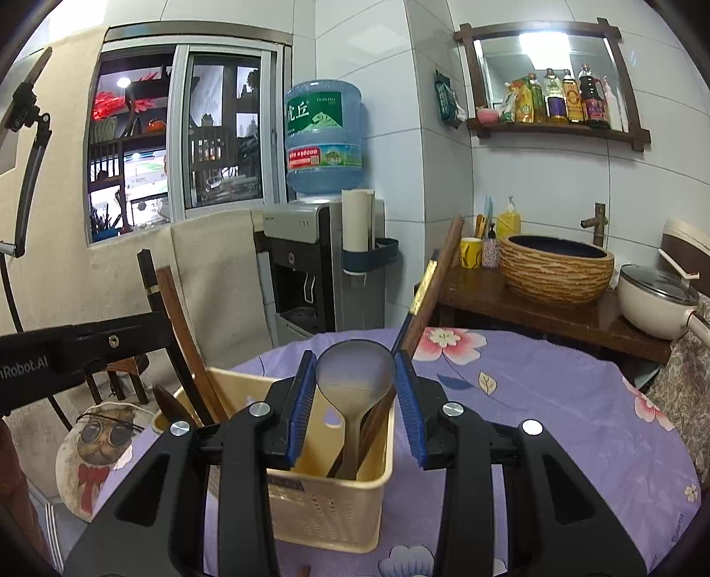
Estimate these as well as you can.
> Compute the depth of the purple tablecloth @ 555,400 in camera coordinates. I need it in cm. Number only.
28.8
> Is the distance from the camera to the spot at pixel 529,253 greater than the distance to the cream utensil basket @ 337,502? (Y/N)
Y
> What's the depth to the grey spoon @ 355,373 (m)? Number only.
0.118
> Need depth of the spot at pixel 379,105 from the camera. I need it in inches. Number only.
30.7
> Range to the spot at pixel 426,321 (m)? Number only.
0.143
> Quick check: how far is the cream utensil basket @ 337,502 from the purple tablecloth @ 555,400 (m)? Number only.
0.351
